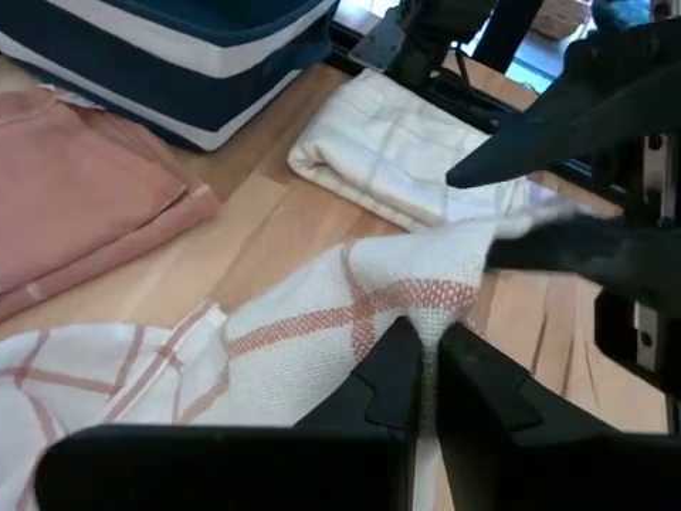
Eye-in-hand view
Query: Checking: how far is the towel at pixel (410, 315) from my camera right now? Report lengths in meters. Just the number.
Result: 0.101
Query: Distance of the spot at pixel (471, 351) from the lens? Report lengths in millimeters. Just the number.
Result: 82
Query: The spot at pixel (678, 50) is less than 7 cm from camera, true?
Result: No
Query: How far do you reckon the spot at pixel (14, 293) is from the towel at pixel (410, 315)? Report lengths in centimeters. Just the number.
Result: 31.6
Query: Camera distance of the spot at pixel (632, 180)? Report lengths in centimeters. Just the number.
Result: 17.2
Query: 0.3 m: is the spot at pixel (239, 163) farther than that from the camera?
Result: Yes
